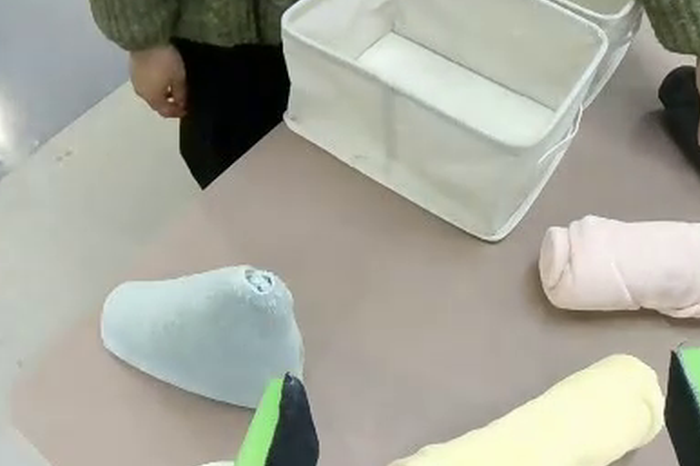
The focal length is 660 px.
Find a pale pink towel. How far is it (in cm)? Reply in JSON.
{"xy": [679, 269], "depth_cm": 57.6}
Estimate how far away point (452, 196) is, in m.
0.636
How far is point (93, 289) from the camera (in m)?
1.490
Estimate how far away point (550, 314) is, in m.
0.613
